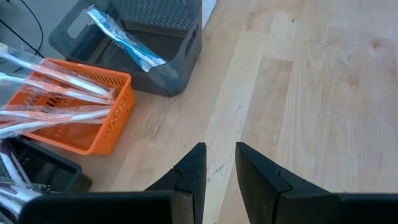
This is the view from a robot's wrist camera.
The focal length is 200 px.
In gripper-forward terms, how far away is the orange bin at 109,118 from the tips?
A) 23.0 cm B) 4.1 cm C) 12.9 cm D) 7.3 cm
C)
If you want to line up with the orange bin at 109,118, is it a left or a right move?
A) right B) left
B)
